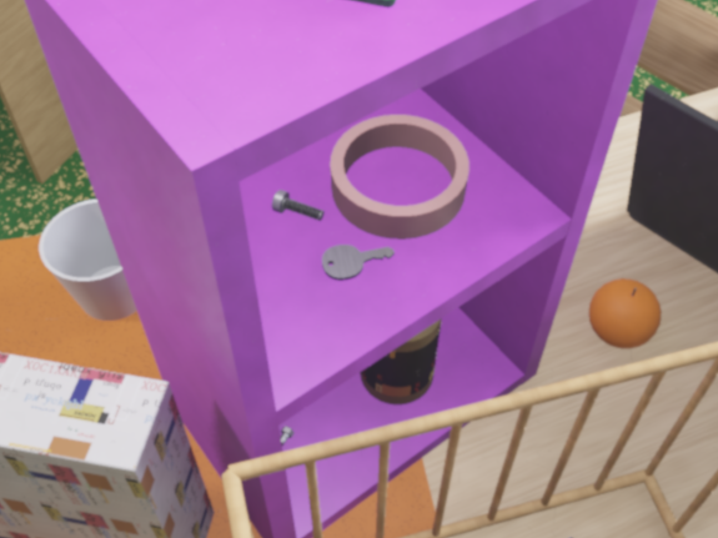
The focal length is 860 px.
- Who's farther from the camera here, the key near (350, 260) or the cup near (85, 257)?
- the cup
- Tell me how far it is between the surface at (622, 447) and the key near (350, 260). Use inches.
- about 9.9 in
- How far from the camera would you say the bolt near (295, 206) is (inches)?
- about 22.5 in
- Tell me: the surface at (693, 63) or the surface at (622, 447), which is nearer the camera?
- the surface at (622, 447)
- Report the depth value at the surface at (9, 285). Use inches.
- about 32.6 in
- Give me the depth of the surface at (432, 43). Use inches.
- about 14.2 in
